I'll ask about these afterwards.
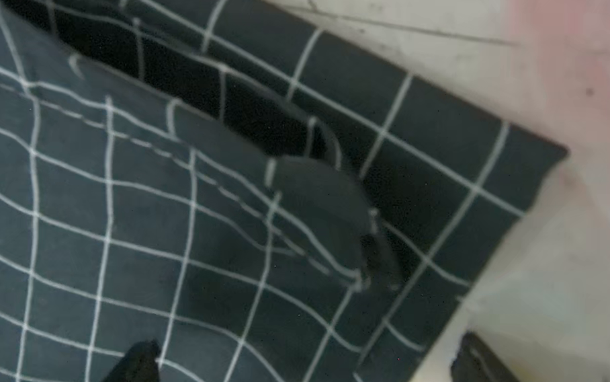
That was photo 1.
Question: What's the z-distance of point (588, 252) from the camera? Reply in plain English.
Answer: The depth at point (588, 252) is 8.6cm.

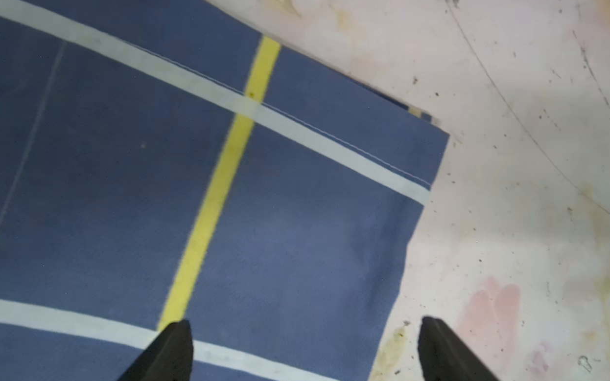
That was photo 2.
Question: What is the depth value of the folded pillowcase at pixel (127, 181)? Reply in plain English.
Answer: The folded pillowcase at pixel (127, 181) appears at a camera distance of 13.8cm.

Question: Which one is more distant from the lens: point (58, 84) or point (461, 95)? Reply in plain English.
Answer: Between point (58, 84) and point (461, 95), the more distant from the lens is point (461, 95).

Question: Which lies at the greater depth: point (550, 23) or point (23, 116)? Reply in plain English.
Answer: Of the pair point (550, 23) and point (23, 116), the one farther out is point (550, 23).

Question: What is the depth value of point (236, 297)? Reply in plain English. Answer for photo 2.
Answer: Along the camera's viewing axis, point (236, 297) is 16.5cm out.

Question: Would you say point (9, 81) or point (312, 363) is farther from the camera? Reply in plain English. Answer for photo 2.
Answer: Between point (312, 363) and point (9, 81), the one that lies farther from the camera is point (312, 363).

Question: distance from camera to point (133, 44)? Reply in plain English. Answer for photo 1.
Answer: The distance between the lens and point (133, 44) is 8.7cm.

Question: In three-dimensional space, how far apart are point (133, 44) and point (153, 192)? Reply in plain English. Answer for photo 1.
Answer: The straight-line distance between point (133, 44) and point (153, 192) is 3.0cm.

